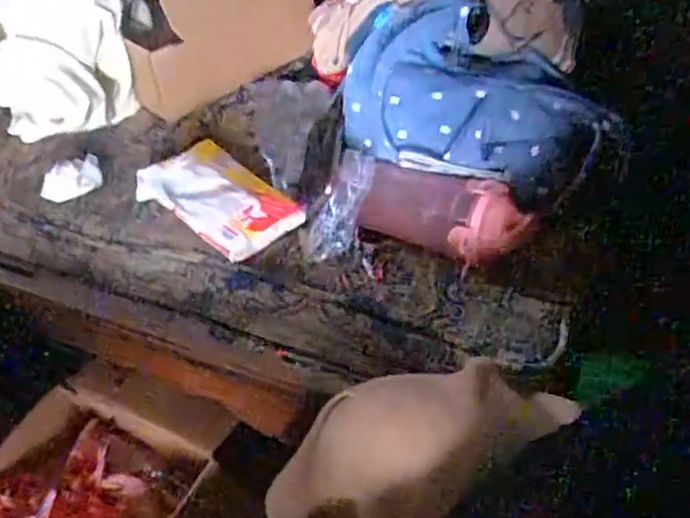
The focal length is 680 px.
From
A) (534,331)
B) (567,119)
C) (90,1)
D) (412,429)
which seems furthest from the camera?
(90,1)

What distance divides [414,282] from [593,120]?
24.6 cm

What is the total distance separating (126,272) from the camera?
72.9 cm

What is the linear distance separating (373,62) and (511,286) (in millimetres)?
283

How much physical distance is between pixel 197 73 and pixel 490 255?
44.4cm

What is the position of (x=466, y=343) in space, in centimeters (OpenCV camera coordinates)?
(11.0, 7.6, 61.9)

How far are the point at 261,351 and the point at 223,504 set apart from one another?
214 millimetres

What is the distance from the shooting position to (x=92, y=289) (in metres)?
0.762

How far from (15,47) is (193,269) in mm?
351

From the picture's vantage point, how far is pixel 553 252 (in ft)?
2.124

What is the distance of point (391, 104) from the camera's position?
728 millimetres

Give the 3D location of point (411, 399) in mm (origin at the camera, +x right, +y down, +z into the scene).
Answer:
(42, 90, 437)

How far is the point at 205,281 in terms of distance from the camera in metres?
0.694

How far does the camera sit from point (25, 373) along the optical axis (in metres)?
0.826

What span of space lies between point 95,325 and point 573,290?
1.710 feet

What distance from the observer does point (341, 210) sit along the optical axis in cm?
69.9

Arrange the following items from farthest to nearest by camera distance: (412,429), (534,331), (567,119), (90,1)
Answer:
(90,1) → (567,119) → (534,331) → (412,429)

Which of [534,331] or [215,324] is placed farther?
[215,324]

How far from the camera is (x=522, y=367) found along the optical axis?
0.600 metres

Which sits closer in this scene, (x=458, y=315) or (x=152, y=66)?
(x=458, y=315)

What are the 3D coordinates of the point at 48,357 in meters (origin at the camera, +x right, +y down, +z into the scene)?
(-0.357, 0.118, 0.821)

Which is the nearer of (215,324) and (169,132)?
(215,324)

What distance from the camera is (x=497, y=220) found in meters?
0.639
